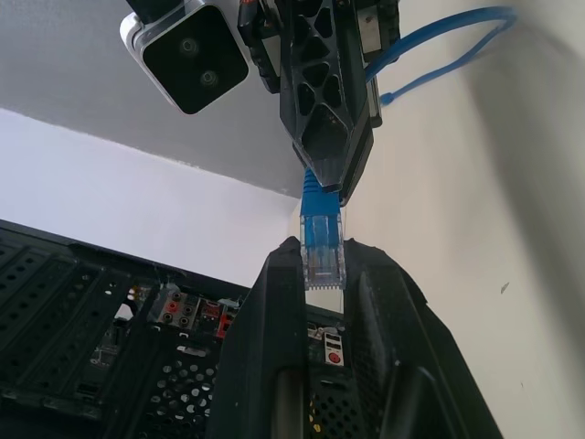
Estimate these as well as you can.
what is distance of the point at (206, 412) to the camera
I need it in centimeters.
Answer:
22.0
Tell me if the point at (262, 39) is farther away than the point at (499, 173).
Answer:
no
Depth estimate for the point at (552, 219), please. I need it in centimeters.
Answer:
16.8
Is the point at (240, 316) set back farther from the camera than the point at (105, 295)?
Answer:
no
